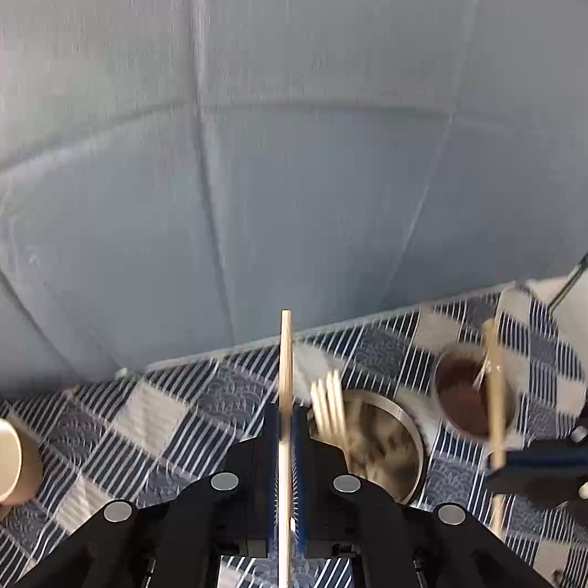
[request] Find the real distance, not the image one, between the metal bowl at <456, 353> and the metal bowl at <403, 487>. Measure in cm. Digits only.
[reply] 26.8
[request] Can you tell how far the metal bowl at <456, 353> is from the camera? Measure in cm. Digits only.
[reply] 42.6
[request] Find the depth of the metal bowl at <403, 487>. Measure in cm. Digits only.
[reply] 22.0
